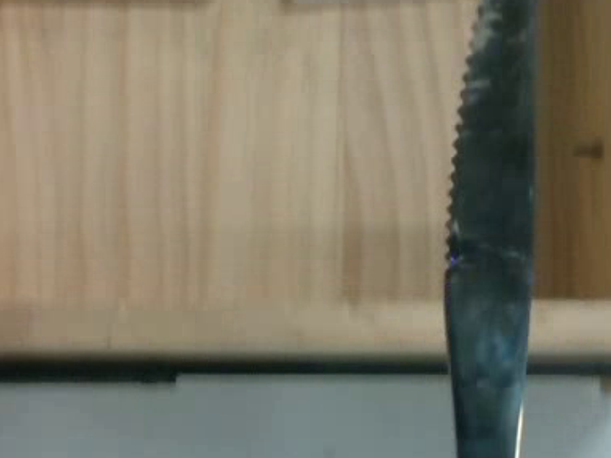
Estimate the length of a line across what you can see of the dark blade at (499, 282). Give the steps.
Physical size ≈ 1.5 cm
Opposite edges: (445, 281), (531, 284)
Size in the image = sqrt((531 - 445)^2 + (284 - 281)^2) = 86 px
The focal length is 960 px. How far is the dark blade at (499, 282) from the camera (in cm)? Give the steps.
Depth = focal length * physical size / size in the image = 960 * 1.5 / 86 = 16.7 cm
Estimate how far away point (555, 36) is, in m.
0.43
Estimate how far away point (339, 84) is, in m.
0.44
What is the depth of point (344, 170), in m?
0.44
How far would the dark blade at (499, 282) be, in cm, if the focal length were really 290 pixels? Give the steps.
Depth = focal length * physical size / size in the image = 290 * 1.5 / 86 = 5.1 cm
